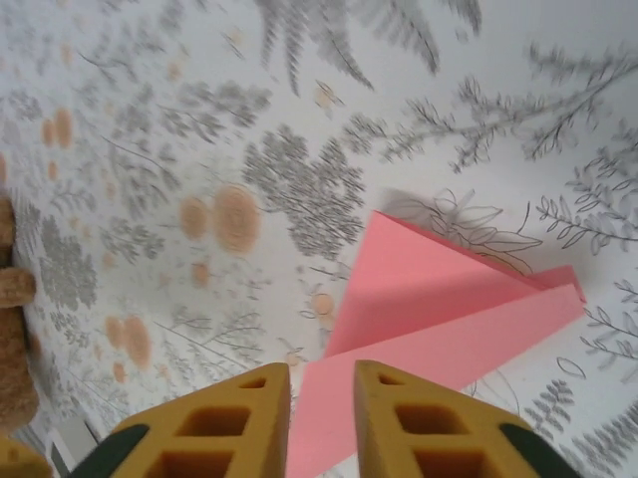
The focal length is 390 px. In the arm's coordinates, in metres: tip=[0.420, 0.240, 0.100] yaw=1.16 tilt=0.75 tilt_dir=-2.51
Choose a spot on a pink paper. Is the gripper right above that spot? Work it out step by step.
Pink paper: at (455, 353)
Spot straight below the gripper: (439, 312)
Error right in the image ~ 0.008 m
Error up in the image ~ -0.013 m
Image right, in the arm's axes = (cos(yaw), sin(yaw)) = (cos(1.16), sin(1.16)) = (0.399, 0.917)
Image up, in the arm's axes = (-sin(yaw), cos(yaw)) = (-0.917, 0.399)
Move = error right * image right + error up * image up = 0.008 * (0.399, 0.917) + (-0.013) * (-0.917, 0.399) = (0.015, 0.002) m
Target = tip + move = (0.420, 0.240) + (0.015, 0.002) = (0.435, 0.242) m
Distance to move = sqrt(0.015**2 + 0.002**2) = 0.015 m
Lined up (within 0.02 m)? 0.015 < 0.02, so yes
